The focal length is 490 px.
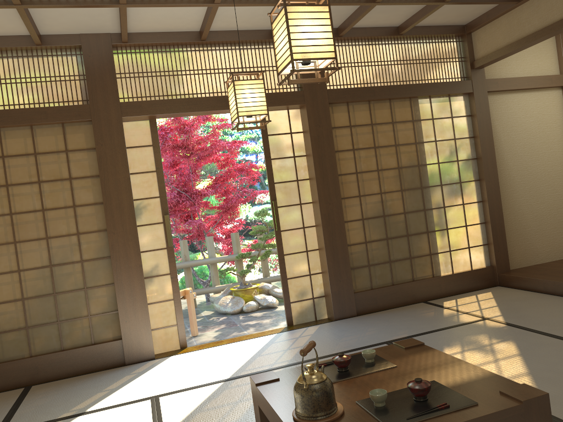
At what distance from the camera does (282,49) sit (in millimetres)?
2243

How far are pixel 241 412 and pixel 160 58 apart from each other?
327 cm

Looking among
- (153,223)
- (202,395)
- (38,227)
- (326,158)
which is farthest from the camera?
(326,158)

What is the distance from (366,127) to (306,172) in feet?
2.69

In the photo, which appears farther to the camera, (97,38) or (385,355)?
(97,38)

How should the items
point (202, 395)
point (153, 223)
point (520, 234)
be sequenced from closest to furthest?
point (202, 395)
point (153, 223)
point (520, 234)

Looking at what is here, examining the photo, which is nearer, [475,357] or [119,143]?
[475,357]

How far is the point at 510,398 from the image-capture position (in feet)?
6.44

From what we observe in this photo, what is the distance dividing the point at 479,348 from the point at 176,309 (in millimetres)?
2716

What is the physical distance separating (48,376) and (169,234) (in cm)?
159

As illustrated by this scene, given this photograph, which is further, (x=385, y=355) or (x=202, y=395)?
(x=202, y=395)

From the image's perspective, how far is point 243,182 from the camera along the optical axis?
7880 mm

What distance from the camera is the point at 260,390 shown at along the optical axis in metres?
2.41

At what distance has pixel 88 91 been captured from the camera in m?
4.35

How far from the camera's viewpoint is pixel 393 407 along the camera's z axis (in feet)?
6.59

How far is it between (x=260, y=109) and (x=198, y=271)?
809 cm

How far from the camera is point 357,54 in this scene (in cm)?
523

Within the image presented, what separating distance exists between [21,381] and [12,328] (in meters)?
0.45

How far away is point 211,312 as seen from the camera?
6733 millimetres

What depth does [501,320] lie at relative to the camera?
13.8 feet

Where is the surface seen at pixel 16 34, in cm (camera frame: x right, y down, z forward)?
(-227, -151, 418)

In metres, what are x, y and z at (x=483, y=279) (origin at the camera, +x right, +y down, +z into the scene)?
(2.30, 0.79, 5.56)

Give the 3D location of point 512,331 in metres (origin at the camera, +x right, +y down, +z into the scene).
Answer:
(1.83, 0.96, 3.86)
